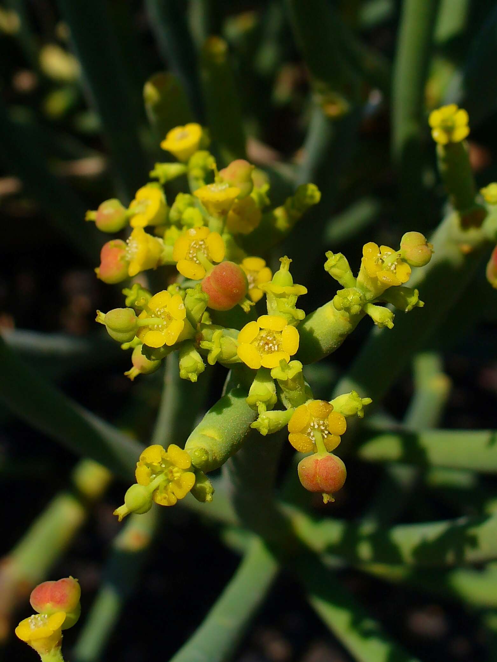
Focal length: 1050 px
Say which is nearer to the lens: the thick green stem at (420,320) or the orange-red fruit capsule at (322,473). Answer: orange-red fruit capsule
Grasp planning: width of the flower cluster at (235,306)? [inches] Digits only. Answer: 1.4
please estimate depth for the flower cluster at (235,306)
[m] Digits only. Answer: 0.120
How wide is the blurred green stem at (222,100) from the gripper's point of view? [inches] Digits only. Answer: 0.2
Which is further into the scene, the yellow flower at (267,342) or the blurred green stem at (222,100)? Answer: blurred green stem
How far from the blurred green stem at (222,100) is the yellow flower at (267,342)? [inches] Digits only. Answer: 2.4
